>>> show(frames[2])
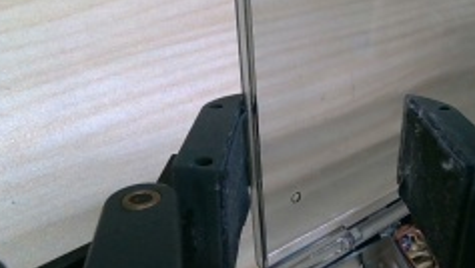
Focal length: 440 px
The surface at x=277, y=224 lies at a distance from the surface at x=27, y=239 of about 7.9cm.
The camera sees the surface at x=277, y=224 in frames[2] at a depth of 11.7cm.
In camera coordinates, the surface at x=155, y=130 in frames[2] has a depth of 16.9cm.
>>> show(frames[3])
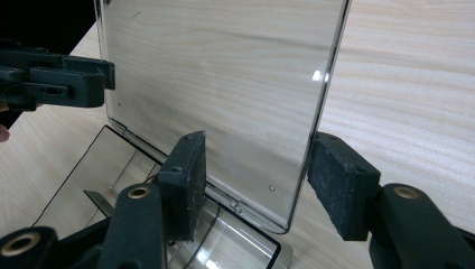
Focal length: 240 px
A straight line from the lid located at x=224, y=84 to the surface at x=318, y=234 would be 15.6cm long.
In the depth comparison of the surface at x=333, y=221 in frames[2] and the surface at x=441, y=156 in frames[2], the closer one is the surface at x=441, y=156 in frames[2].
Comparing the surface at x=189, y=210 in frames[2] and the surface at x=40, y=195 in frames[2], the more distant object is the surface at x=40, y=195 in frames[2].
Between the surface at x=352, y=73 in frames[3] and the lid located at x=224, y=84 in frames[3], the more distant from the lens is the lid located at x=224, y=84 in frames[3].
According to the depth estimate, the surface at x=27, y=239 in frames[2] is 14.2cm from the camera.
